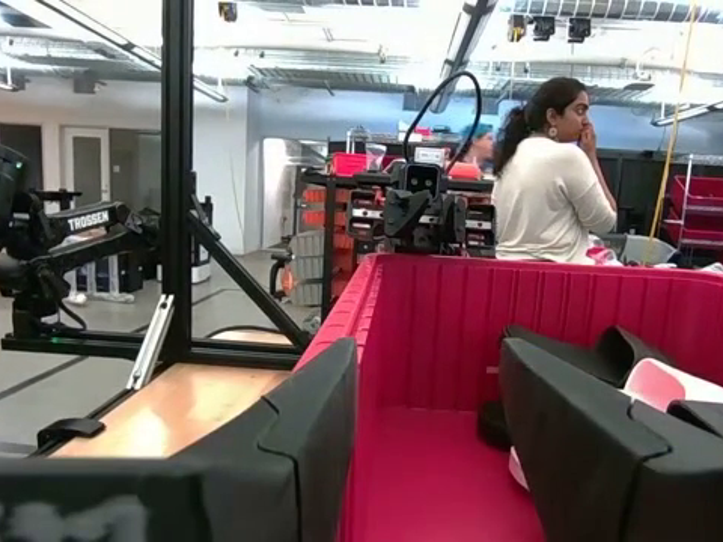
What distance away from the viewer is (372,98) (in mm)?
5320

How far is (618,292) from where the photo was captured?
1.877ft

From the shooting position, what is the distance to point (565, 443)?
2.86 inches

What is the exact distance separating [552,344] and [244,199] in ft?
17.330

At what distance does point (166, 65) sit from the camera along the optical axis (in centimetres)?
69.5

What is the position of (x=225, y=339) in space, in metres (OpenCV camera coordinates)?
(-0.233, 0.118, 0.843)

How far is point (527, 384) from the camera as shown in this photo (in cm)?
8.6

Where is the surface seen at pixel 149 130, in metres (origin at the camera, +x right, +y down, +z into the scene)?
(-2.267, -1.513, 5.292)

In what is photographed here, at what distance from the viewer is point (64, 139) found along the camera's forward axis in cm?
524.5

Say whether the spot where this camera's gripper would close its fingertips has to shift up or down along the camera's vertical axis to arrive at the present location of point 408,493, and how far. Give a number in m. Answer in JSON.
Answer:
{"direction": "down", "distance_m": 0.181}

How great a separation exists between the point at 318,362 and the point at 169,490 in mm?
55

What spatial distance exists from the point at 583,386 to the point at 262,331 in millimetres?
840

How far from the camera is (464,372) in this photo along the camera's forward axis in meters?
0.591

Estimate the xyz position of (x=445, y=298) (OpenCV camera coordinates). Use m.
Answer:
(0.102, 0.034, 0.586)

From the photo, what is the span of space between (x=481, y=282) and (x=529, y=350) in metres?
0.495

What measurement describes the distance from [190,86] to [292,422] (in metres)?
0.744

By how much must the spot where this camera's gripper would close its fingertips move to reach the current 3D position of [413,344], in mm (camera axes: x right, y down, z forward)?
(50, 71, 488)

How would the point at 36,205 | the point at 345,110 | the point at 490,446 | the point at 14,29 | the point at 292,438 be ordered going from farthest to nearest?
the point at 345,110, the point at 14,29, the point at 36,205, the point at 490,446, the point at 292,438

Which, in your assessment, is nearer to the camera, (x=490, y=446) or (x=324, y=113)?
(x=490, y=446)

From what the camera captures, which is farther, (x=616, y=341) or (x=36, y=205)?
(x=36, y=205)

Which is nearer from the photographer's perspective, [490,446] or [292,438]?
[292,438]

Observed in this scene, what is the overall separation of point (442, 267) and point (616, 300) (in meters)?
0.215

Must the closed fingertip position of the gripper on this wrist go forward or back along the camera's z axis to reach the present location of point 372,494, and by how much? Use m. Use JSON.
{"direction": "forward", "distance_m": 0.326}

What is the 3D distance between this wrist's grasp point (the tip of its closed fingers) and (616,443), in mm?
52

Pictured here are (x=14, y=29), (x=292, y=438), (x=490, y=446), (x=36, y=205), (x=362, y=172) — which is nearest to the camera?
(x=292, y=438)

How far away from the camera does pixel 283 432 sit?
0.207 ft

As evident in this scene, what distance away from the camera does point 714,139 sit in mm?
4880
